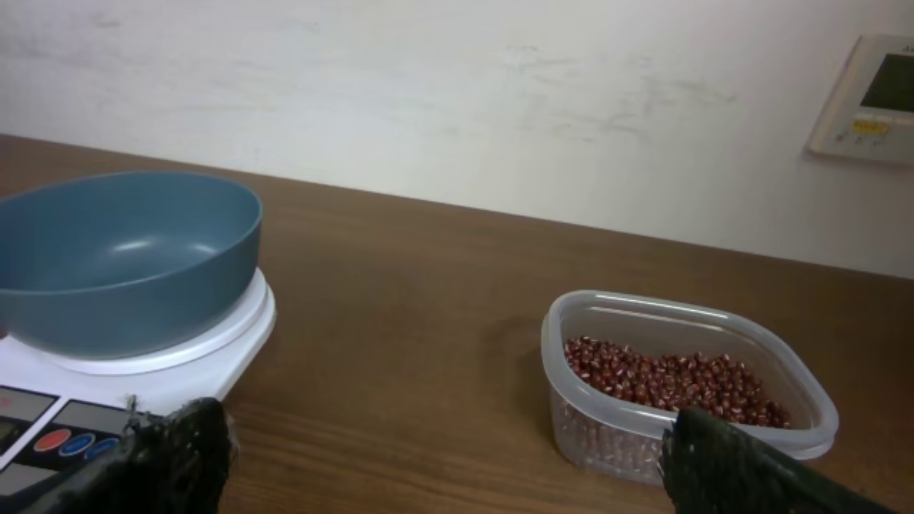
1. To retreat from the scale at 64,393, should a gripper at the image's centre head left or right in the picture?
right
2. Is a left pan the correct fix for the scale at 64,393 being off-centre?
yes
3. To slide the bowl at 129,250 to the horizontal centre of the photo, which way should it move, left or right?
right
